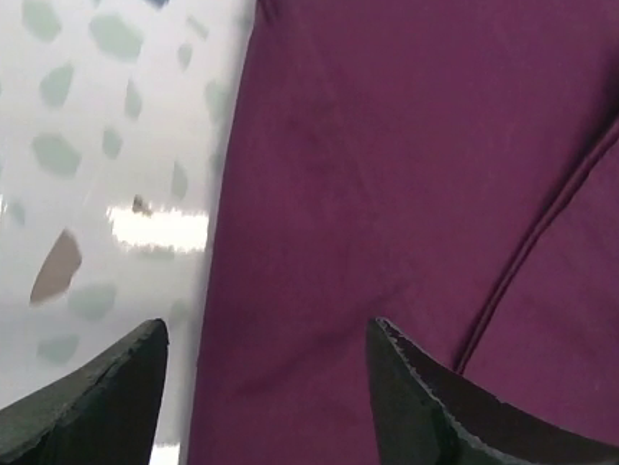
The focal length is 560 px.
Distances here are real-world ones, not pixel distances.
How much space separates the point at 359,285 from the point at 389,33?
113 mm

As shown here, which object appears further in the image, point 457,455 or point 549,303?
point 549,303

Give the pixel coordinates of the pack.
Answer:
(434, 172)

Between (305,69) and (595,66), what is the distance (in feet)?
0.547

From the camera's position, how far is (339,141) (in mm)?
239

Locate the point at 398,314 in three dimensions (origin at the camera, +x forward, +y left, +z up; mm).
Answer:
(249, -39, -36)

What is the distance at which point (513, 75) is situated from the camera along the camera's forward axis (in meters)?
0.279

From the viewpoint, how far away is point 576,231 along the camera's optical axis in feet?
0.954

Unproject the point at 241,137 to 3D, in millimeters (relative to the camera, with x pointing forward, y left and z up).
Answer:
(224, 27, 38)

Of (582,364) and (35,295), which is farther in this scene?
(582,364)

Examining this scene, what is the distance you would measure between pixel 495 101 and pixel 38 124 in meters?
0.204

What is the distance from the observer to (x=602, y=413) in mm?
291

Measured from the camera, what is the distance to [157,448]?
0.213 m

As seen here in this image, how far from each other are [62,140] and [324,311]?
0.399 feet

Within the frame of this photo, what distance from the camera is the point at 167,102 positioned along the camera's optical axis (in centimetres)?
21.7

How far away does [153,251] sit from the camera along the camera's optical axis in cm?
21.4

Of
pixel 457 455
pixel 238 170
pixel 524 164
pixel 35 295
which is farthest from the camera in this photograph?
pixel 524 164

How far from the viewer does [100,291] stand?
206 mm
